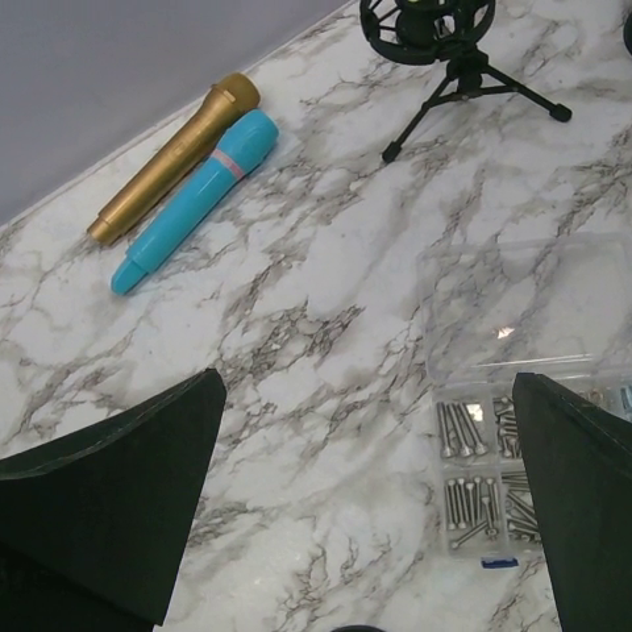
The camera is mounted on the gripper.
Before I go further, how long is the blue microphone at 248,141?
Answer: It measures roughly 229 mm.
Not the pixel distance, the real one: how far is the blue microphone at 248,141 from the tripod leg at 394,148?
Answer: It comes to 150 mm.
